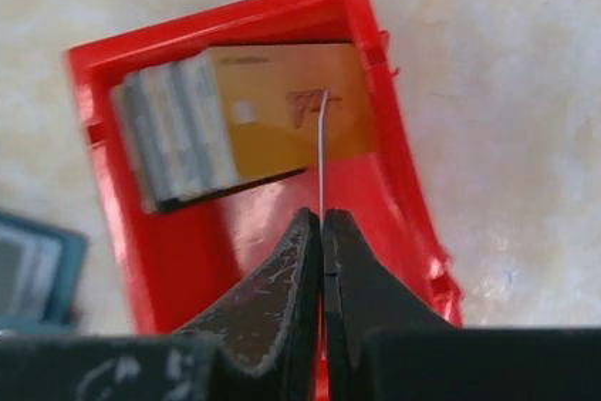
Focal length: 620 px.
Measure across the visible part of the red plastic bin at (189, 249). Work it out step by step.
True size: about 11.8 cm
Edge pixels: (109, 229), (407, 145)
Size in the image = sqrt((407 - 109)^2 + (229 - 145)^2) = 310 px
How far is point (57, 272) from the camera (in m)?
0.306
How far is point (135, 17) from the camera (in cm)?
31.6
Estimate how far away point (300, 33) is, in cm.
24.5
